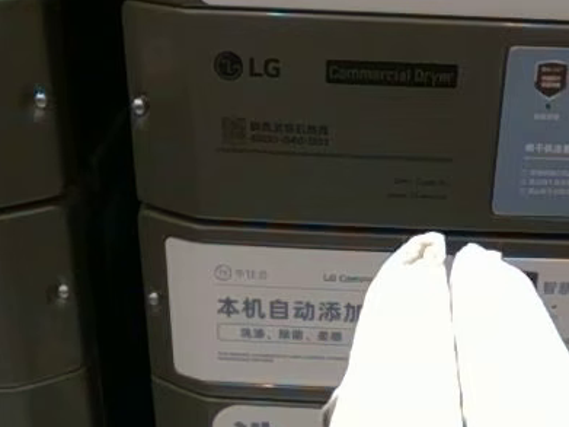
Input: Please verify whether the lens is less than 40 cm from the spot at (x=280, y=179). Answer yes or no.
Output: No
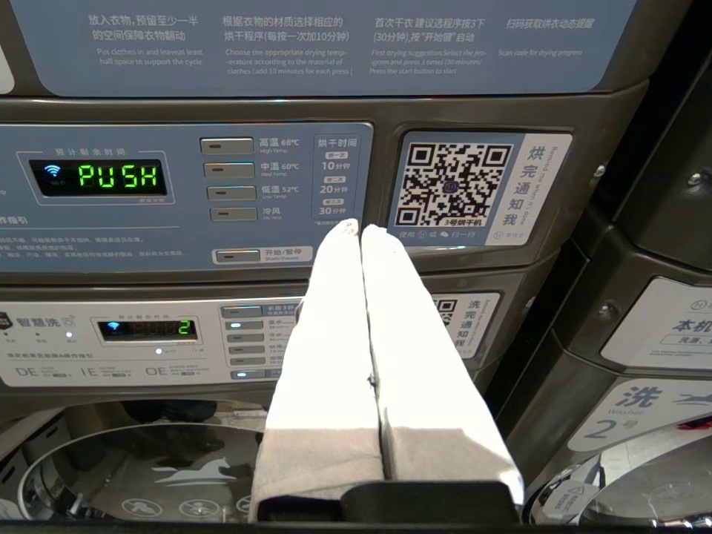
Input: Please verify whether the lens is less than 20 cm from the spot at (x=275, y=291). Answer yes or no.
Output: No
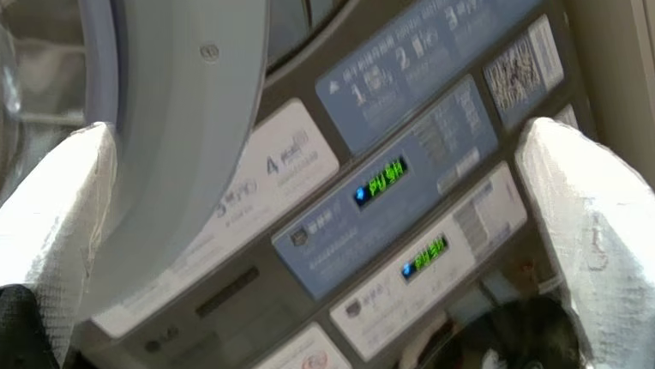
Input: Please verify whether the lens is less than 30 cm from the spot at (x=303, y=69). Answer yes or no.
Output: No
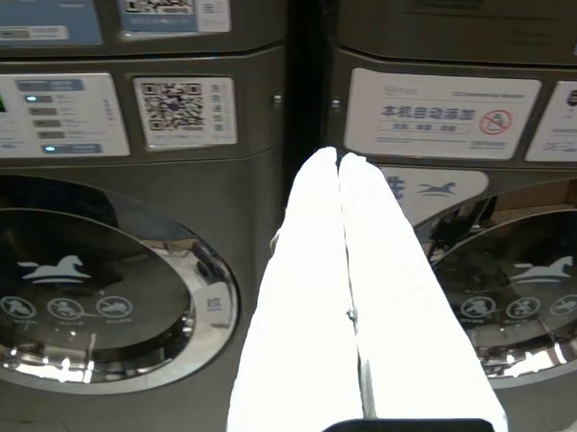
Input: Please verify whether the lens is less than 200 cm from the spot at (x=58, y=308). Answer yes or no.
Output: Yes
